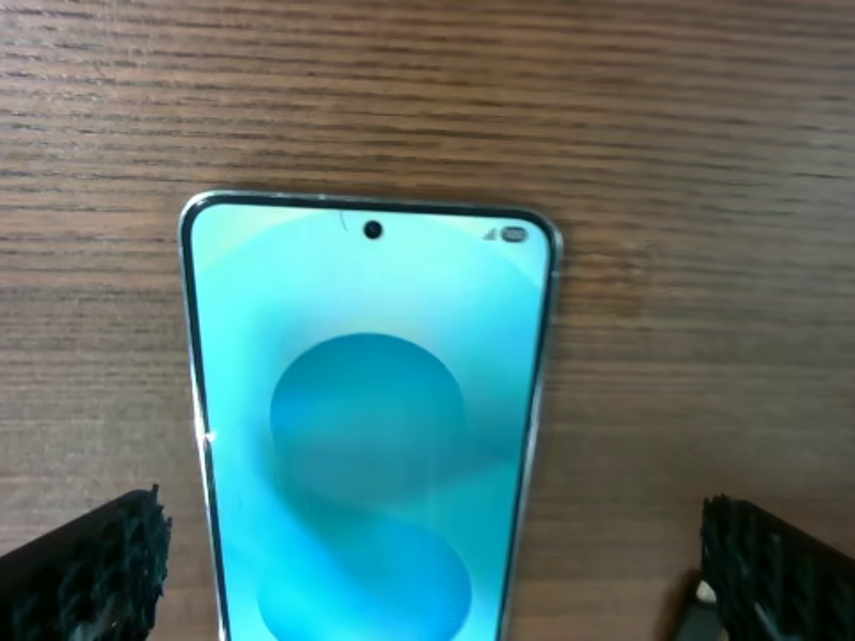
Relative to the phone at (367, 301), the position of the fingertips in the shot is lower.
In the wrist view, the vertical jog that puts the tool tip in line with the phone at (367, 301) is 26mm up.
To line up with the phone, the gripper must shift left.
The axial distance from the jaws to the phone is 32mm.
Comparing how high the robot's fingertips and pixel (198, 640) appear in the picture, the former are higher.
